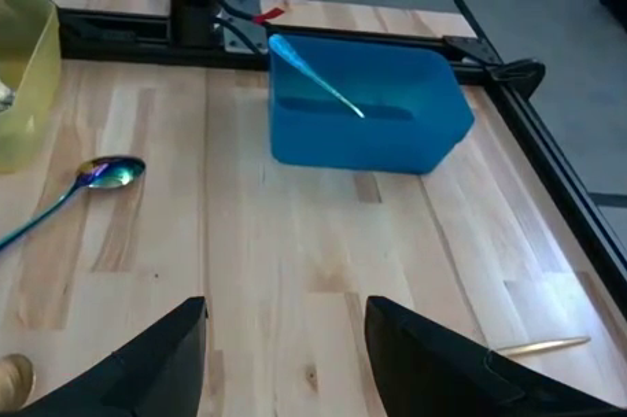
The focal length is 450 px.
1. I'd like to know the vertical offset, gripper frame, from my fingers' line to the teal-handled spoon at pixel (318, 82).
48 mm up
2. do i go right to grab the teal-handled spoon at pixel (318, 82)? (Y/N)
Y
3. Depth of the teal-handled spoon at pixel (318, 82) from the viewer?
449 mm
